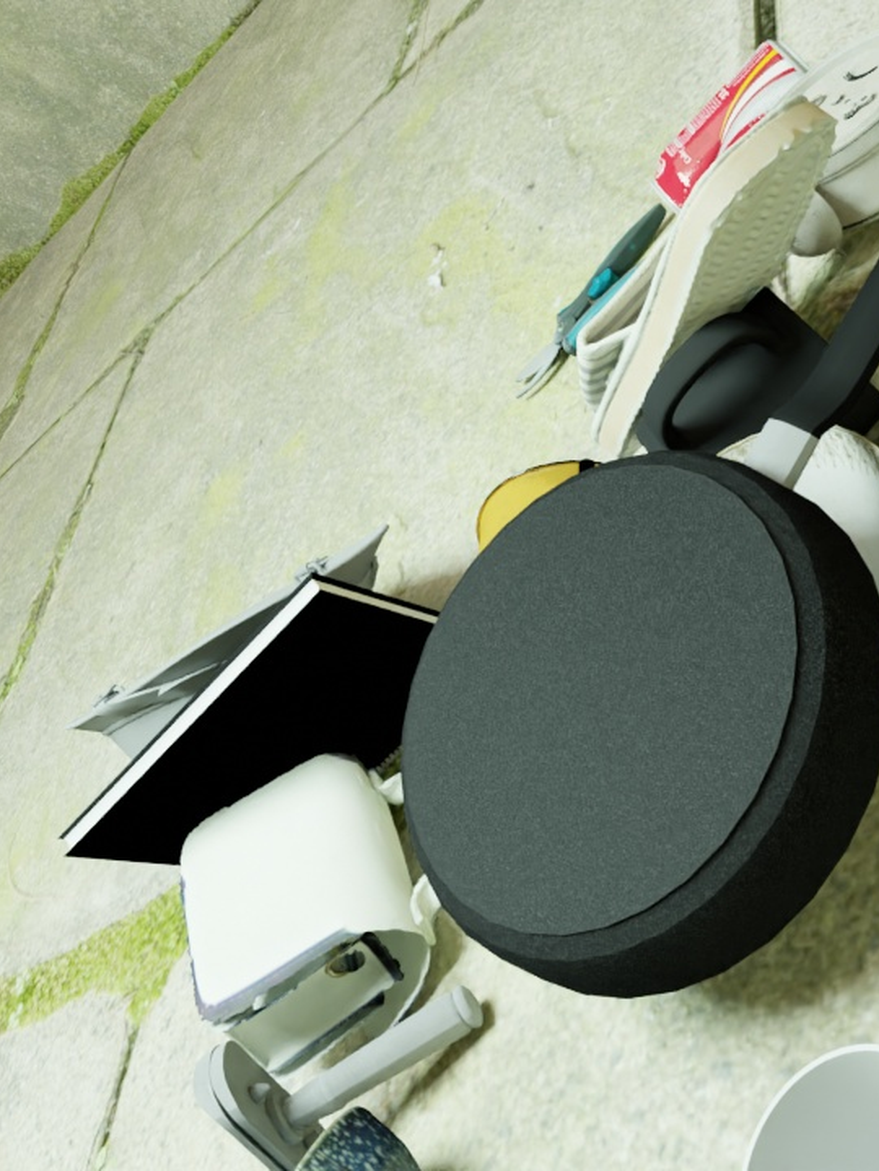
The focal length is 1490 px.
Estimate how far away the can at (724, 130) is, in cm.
84.2
